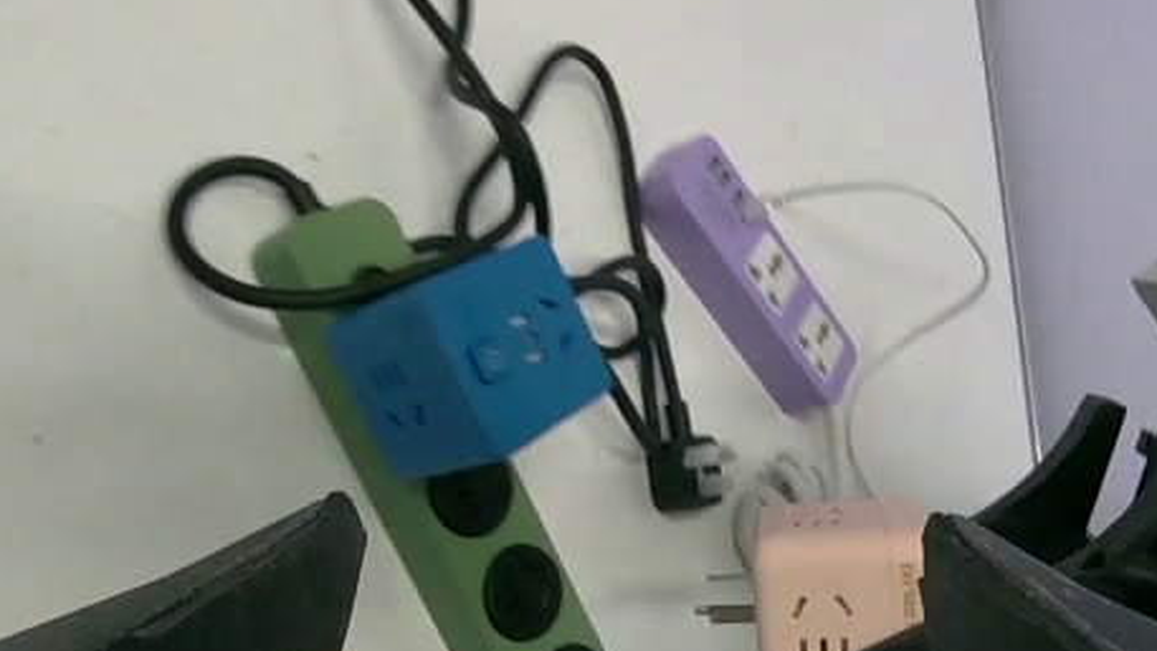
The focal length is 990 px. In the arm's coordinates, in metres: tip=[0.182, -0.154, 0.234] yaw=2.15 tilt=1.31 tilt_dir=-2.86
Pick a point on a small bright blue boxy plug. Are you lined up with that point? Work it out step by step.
Small bright blue boxy plug: pixel (464, 366)
Going straight down, the gripper lands at: (102, 608)
Offset right in the image ≈ 0.060 m
Offset up in the image ≈ 0.073 m
Image right, in the arm's axes = (cos(yaw), sin(yaw)) = (cos(2.15), sin(2.15)) = (-0.547, 0.837)
Image up, in the arm's axes = (-sin(yaw), cos(yaw)) = (-0.837, -0.547)
Move = offset right × image right + offset up × image up = 0.060 × (-0.547, 0.837) + 0.073 × (-0.837, -0.547) = (-0.094, 0.010) m
New position = tip + move = (0.182, -0.154) + (-0.094, 0.010) = (0.088, -0.144) m
Distance to move = √((-0.094)² + 0.010²) = 0.095 m
Lined up (within 0.02 m)? 0.095 ≥ 0.02, so no
